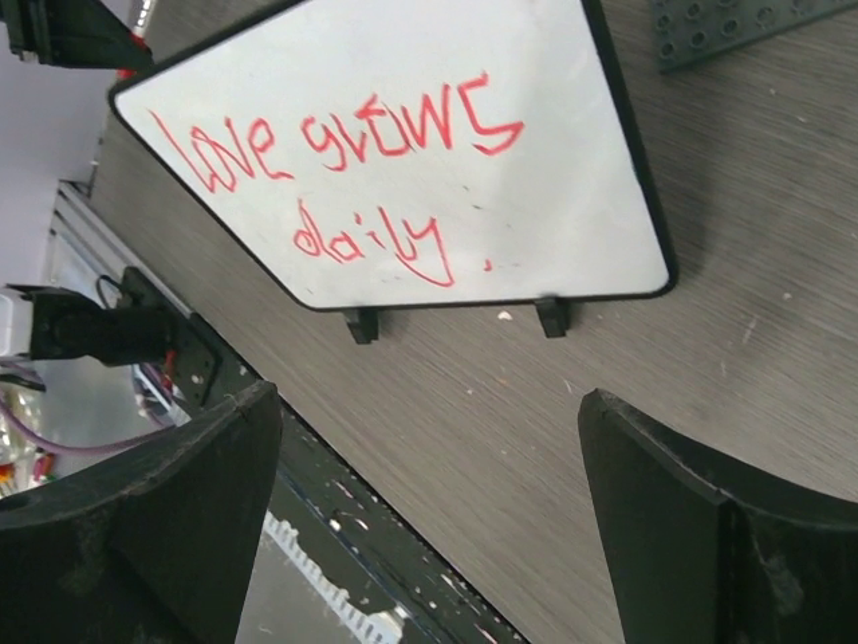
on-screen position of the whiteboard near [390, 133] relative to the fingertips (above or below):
above
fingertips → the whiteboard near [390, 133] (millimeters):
186
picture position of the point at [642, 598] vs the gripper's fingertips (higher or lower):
lower
